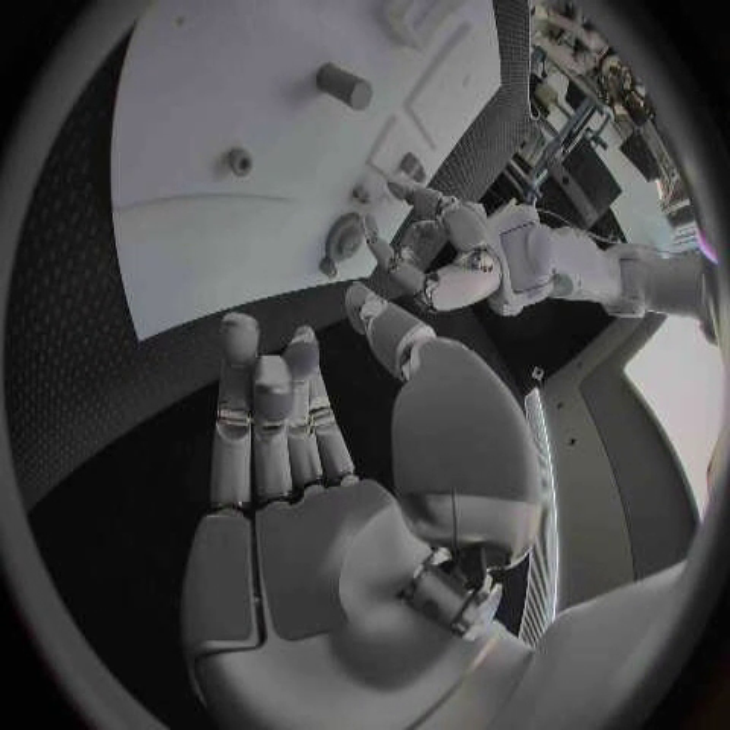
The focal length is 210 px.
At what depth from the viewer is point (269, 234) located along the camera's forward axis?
0.555 feet

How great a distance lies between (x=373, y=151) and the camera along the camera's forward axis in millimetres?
171

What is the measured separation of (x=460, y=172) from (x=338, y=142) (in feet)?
1.049

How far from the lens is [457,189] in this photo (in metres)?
0.362

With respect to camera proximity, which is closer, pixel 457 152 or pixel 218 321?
pixel 218 321

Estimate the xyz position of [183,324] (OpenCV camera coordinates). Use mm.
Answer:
(-186, -33, 166)

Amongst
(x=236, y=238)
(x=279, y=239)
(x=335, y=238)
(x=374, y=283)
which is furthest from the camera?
(x=374, y=283)

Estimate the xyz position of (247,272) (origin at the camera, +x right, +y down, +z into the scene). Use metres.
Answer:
(-0.114, -0.074, 0.181)

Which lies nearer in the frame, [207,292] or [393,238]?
[207,292]

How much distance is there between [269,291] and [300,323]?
119mm

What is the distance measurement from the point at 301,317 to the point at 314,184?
0.196 meters

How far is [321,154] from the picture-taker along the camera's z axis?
0.138 metres

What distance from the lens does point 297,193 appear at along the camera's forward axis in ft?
0.510

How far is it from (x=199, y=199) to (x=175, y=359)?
0.161 meters

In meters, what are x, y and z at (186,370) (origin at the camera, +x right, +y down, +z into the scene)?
(-0.221, 0.007, 0.205)

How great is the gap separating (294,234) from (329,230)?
50 millimetres

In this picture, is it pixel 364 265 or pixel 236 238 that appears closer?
pixel 236 238

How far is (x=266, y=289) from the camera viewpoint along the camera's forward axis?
0.220m

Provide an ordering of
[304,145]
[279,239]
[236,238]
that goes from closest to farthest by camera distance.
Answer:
[304,145] < [236,238] < [279,239]

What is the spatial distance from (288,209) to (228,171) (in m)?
0.072

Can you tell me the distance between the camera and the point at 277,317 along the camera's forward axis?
11.17 inches

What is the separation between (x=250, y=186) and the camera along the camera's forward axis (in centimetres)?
11.6

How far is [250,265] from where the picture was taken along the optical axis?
0.578ft
